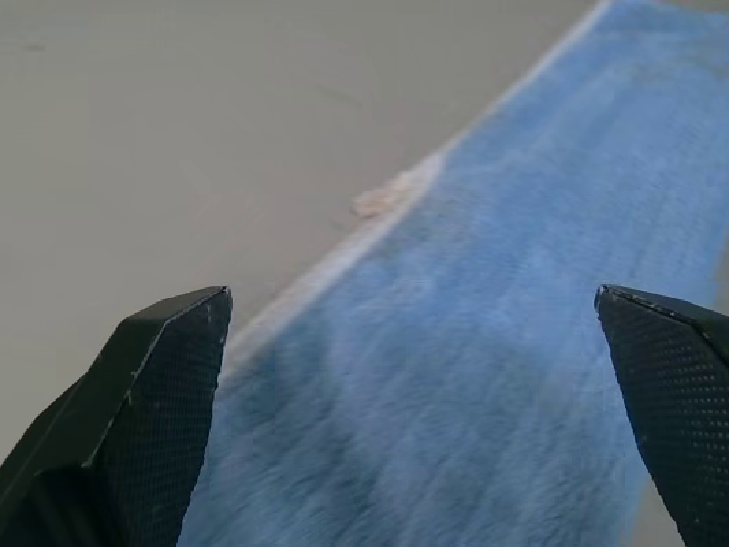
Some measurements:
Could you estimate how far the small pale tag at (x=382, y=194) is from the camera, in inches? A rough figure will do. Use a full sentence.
The camera is separated from the small pale tag at (x=382, y=194) by 8 in.

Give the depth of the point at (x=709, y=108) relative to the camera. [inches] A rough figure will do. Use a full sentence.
The z-distance from the camera to the point at (x=709, y=108) is 10 in.

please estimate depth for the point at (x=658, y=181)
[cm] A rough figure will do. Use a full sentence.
Looking through the camera, the point at (x=658, y=181) is about 22 cm away.

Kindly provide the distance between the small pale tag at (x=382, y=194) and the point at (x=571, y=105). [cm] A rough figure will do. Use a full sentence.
The Euclidean distance from the small pale tag at (x=382, y=194) to the point at (x=571, y=105) measures 12 cm.

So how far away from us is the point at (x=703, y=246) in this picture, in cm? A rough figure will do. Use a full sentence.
Measured from the camera, the point at (x=703, y=246) is 19 cm away.

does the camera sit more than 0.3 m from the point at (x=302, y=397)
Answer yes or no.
no

